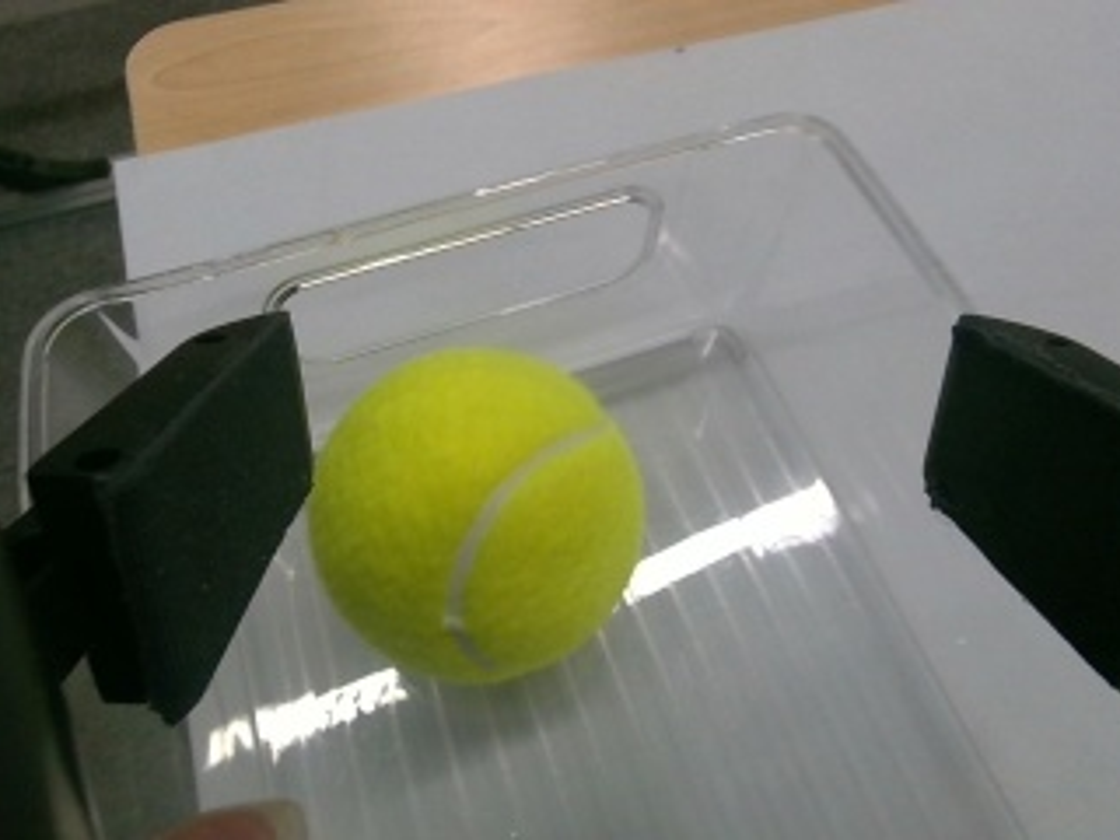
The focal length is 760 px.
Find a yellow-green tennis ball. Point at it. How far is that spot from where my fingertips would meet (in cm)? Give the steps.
Where the fingertips would meet: at (604, 387), depth ≈ 10.8 cm
Yellow-green tennis ball: at (474, 505), depth ≈ 13.9 cm
Forward = object depth - fingertip depth = 13.9 - 10.8 = 3.1 cm
Right of the fingertips ≈ -2.2 cm
Down from the fingertips ≈ 2.0 cm
Straight-line distance = √(forward² + right² + down²) = √(3.1² + (-2.2)² + 2.0²) = 4.3 cm
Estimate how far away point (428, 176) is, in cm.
25.3
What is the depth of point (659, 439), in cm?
20.8
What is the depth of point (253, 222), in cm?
24.3
